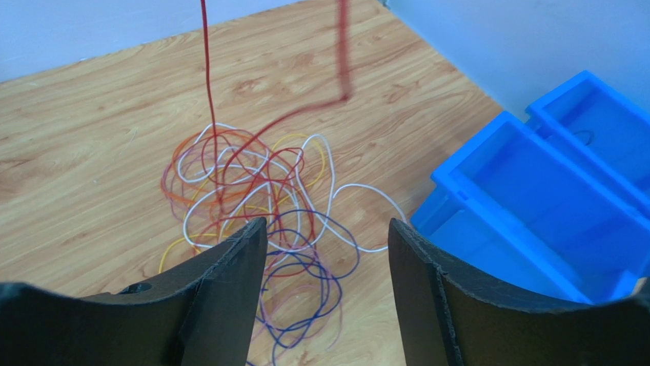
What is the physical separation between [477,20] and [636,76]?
263 mm

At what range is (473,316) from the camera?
6.3 centimetres

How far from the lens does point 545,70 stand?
557 millimetres

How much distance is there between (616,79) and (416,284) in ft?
1.927

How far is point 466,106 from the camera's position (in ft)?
1.838

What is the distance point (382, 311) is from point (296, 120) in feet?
0.920

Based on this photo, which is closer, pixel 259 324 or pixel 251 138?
pixel 259 324

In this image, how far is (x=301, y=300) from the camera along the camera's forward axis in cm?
35.4

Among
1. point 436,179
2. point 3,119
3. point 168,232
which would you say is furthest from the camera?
point 3,119

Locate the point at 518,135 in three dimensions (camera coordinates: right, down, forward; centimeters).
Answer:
(22.7, -5.6, 38.7)

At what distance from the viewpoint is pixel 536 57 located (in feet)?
1.835

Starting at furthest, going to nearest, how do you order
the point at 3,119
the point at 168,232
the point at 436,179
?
the point at 3,119 > the point at 168,232 > the point at 436,179

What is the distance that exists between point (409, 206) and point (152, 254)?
12.22 inches

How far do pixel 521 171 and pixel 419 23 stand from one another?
45.2 centimetres

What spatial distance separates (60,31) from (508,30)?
682mm

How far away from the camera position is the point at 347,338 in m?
0.342

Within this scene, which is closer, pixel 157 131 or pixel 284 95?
pixel 157 131

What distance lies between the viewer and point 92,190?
0.380 meters

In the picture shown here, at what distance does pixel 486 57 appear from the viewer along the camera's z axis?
63.0 centimetres

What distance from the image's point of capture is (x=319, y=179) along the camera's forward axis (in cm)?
43.7

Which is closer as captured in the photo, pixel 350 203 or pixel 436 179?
pixel 436 179

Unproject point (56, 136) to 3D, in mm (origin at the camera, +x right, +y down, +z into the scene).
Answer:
(-329, -56, 407)

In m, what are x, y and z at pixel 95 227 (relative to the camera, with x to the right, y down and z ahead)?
(-0.248, 0.048, 0.358)
